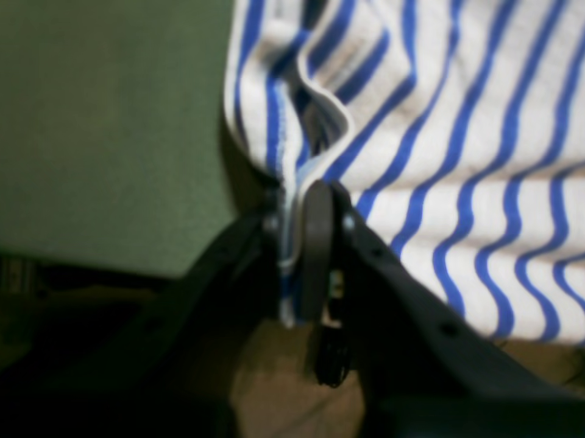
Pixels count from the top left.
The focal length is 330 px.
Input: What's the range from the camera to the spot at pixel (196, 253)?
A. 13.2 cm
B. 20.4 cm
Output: A
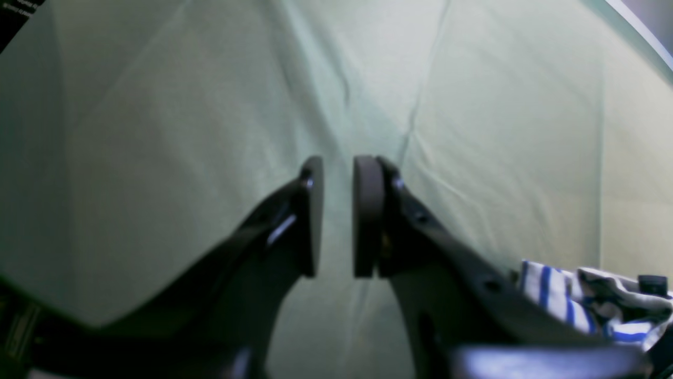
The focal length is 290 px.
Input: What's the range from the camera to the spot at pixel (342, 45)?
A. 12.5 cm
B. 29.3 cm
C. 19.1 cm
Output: B
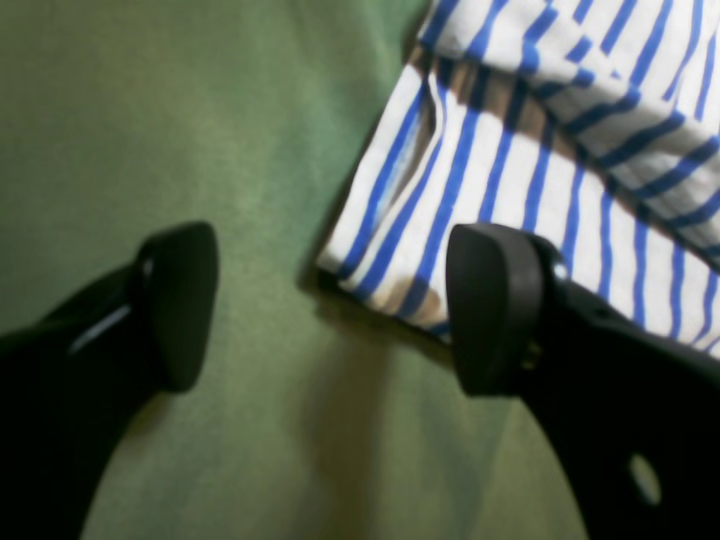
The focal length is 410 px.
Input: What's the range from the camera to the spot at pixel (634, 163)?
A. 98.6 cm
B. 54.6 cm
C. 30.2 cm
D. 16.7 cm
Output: D
